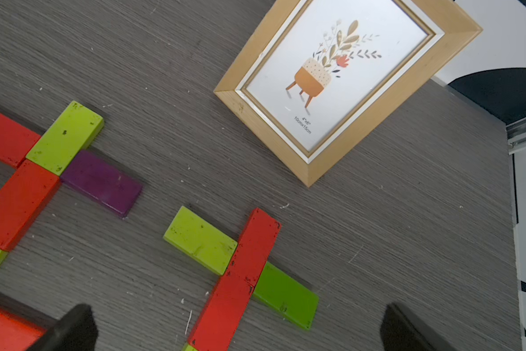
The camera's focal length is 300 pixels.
axial distance tip to the purple block = 14.8 cm
